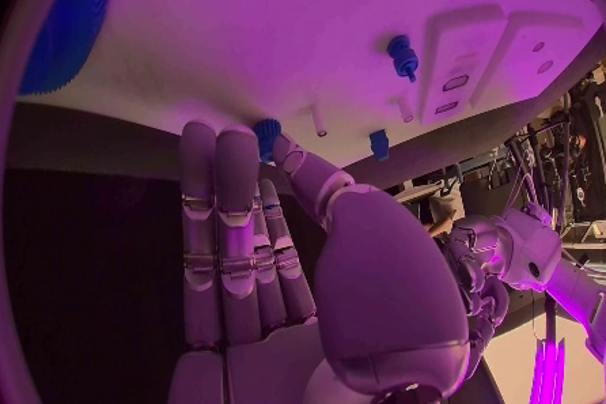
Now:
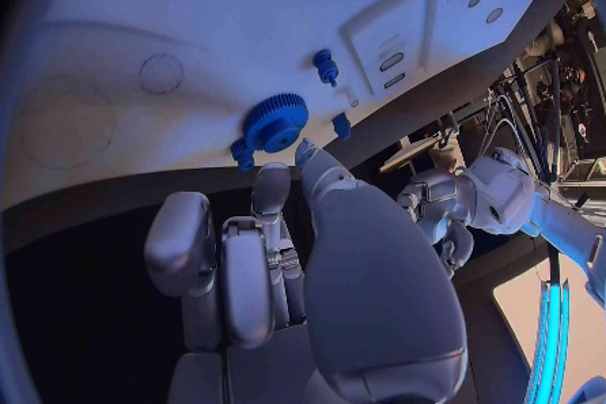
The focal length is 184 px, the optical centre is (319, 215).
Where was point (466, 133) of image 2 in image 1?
[467, 186]
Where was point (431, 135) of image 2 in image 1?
[434, 182]
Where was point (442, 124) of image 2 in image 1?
[446, 173]
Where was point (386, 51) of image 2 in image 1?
[459, 67]
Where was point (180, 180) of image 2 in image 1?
[177, 155]
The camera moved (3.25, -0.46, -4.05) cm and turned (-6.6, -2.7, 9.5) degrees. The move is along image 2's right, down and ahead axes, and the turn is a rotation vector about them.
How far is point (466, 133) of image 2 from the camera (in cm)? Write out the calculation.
Same point in image 1: (467, 186)
Lens distortion: too large to triangulate
Depth by eye: about 113.4 cm
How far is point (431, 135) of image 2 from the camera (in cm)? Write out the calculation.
Same point in image 1: (434, 182)
Lens distortion: too large to triangulate
Depth by eye: about 129.4 cm
